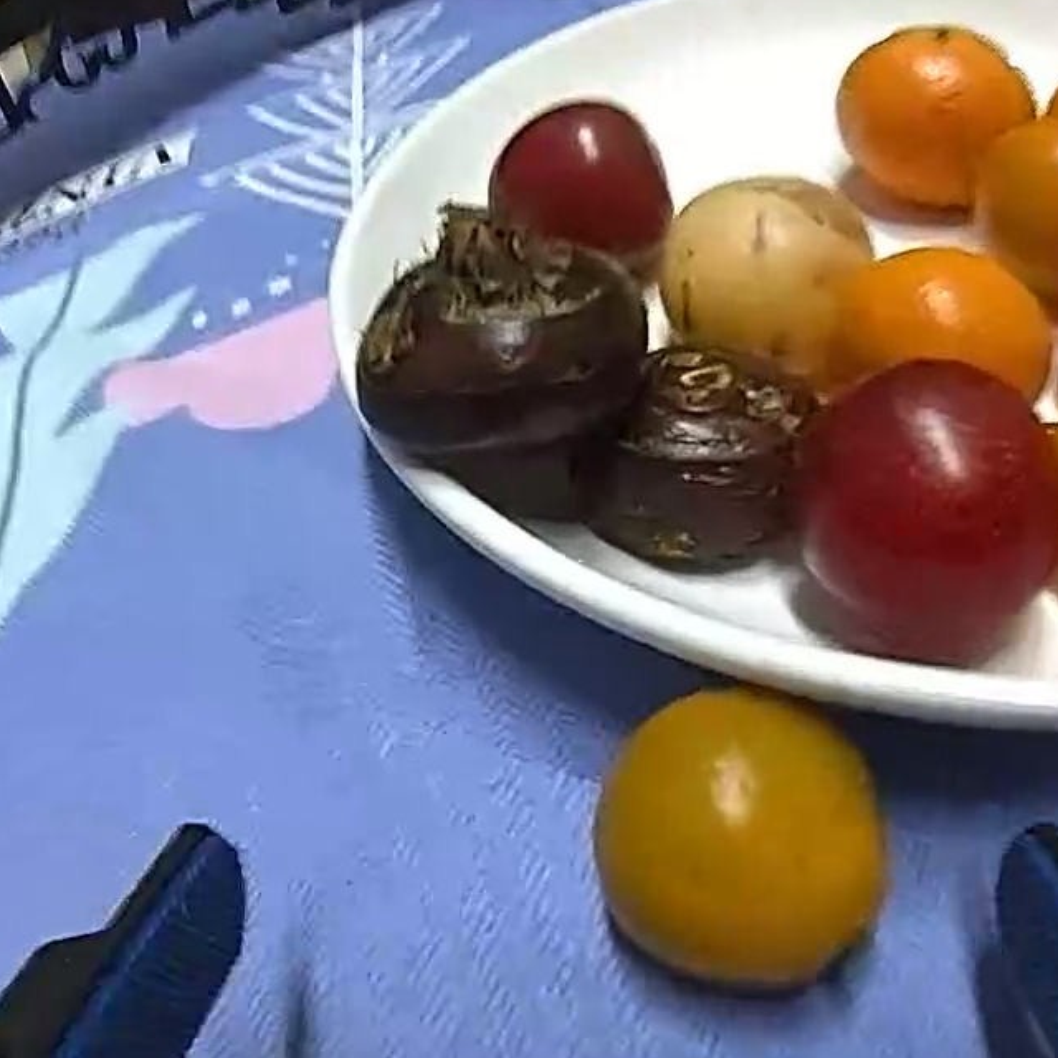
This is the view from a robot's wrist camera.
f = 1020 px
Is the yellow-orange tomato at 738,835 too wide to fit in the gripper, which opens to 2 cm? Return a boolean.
True
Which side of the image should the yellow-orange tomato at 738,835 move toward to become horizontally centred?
left
